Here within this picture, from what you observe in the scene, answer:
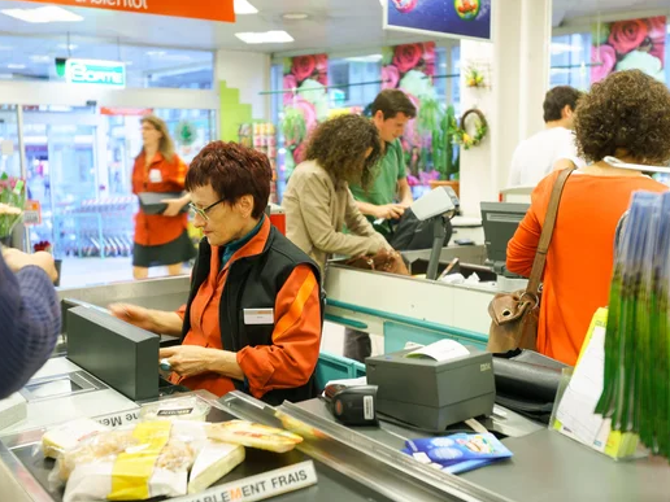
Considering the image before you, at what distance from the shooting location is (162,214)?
22.1 ft

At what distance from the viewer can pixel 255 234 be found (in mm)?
2381

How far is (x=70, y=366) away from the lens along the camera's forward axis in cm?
239

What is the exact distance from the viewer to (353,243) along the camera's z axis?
13.2ft

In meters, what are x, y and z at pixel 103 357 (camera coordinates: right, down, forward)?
(-0.65, 0.30, 2.17)

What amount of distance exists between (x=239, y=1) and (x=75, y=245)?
414 cm

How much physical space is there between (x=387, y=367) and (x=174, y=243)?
541 cm

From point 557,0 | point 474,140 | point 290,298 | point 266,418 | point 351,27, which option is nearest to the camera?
point 266,418

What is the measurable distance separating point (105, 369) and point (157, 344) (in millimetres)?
281

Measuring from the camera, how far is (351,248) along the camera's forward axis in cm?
400

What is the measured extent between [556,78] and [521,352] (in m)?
7.66

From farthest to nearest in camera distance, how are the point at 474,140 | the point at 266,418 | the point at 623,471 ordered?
the point at 474,140 → the point at 266,418 → the point at 623,471

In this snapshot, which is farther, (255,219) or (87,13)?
(87,13)

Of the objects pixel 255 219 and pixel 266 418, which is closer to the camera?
pixel 266 418

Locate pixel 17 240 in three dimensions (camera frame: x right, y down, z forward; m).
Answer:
(-1.67, -0.05, 4.08)

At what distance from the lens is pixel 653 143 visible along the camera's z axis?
2.23 m

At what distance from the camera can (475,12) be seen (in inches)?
205

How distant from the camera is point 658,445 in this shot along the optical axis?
1.06 meters

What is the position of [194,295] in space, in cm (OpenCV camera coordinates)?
(-46, 14, 255)

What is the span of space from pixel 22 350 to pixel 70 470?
38cm

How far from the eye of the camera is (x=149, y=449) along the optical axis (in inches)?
54.2

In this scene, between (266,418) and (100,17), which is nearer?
(266,418)

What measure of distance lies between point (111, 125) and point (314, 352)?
893 cm
